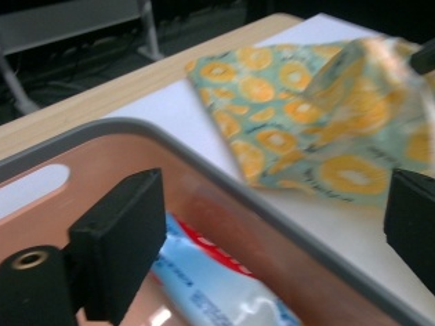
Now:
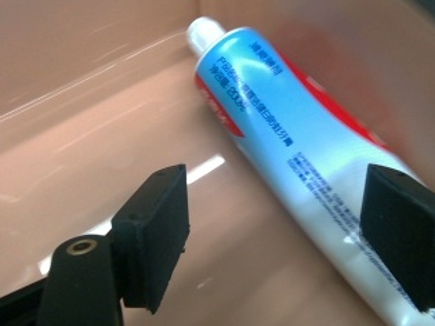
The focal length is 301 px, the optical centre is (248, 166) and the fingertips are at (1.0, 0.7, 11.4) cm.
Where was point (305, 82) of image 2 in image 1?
[198, 241]
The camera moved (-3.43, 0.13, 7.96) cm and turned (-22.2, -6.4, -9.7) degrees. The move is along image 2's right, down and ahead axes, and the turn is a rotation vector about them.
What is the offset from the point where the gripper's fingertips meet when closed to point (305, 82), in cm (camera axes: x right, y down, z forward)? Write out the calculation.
In image 1: (198, 241)
Lens distortion: small
Corrected for the turn = (198, 241) rotated by (22.2, 6.4, 9.7) degrees = (231, 116)
Parallax in x = 231 - 305 = -74 px
Pixels from centre = 231 - 248 = -17 px
Depth = (focal length * move right - pixels from centre * move ahead) / parallax = (301 * (-3.43) - (-17) * 7.96) / (-74) = (-1032.43 - (-135.32)) / (-74) = -897.11 / (-74) = 12.1 cm
Right of the camera = (x - centre x) * depth / focal length = (305 - 248) * 12.1 / 301 = 2.3 cm
Down from the camera = (y - centre y) * depth / focal length = (82 - 166) * 12.1 / 301 = -3.4 cm
Offset = (right, down, depth) - fingertips = (2.3, -3.4, 12.1) - (1.0, 0.7, 11.4) = (1.3, -4.1, 0.7) cm
Would closing now pinch that exact spot? no
